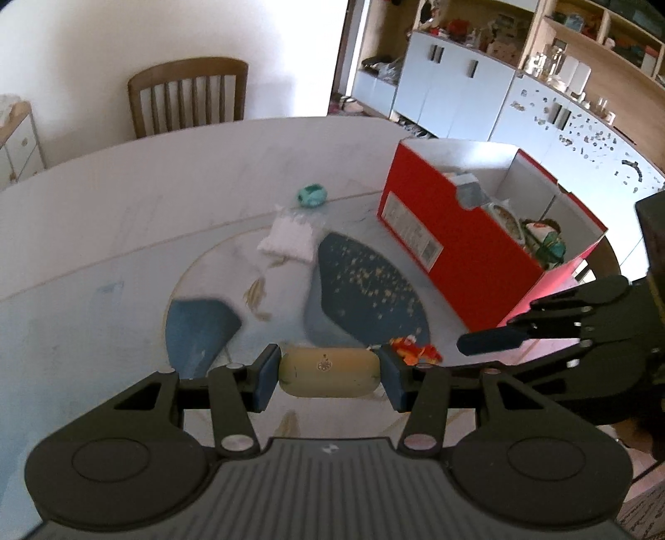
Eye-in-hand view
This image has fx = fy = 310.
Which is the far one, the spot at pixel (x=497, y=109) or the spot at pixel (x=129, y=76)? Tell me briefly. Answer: Farther: the spot at pixel (x=497, y=109)
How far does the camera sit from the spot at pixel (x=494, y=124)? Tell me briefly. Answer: Estimated at 172.4 cm.
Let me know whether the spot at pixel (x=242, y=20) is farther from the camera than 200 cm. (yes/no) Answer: No.
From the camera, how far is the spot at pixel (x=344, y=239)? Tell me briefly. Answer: About 35.3 cm.
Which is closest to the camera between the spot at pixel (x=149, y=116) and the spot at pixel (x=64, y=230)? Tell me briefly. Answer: Should be the spot at pixel (x=64, y=230).
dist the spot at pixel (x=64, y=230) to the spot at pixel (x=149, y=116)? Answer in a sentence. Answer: It comes to 87.4 cm.
